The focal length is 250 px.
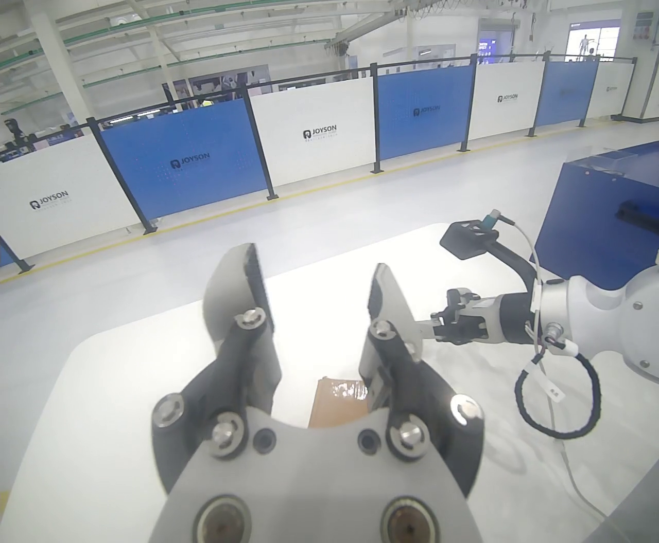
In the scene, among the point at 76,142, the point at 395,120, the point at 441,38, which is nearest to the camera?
the point at 76,142

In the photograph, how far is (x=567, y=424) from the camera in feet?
0.906

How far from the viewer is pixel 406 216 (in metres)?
2.266

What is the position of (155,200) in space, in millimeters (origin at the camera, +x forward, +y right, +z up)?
(2691, -1838, 799)

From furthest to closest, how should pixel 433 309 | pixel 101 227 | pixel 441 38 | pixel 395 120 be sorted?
pixel 441 38 → pixel 395 120 → pixel 101 227 → pixel 433 309

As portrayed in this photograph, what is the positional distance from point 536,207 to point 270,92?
9.115ft

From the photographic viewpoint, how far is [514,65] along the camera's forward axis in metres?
3.033

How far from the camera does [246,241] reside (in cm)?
228.8

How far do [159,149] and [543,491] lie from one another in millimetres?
3245

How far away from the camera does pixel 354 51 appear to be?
4.654 metres

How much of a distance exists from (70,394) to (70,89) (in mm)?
3173

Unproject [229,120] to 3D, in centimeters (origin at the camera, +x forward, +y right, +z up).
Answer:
(250.2, -93.3, 157.4)

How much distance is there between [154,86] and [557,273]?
202.47 inches

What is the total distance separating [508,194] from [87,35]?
5544 mm

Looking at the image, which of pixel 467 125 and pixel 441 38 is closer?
pixel 467 125

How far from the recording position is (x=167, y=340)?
1.615 feet

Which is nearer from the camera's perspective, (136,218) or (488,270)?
(488,270)

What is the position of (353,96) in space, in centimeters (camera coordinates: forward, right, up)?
(273.1, 38.6, 198.0)

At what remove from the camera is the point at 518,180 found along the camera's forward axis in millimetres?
2556

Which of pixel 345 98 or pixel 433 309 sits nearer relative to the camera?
pixel 433 309

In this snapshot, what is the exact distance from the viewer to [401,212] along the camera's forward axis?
2.327 meters

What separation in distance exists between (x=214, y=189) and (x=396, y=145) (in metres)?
2.380

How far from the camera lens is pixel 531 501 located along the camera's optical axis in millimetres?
227
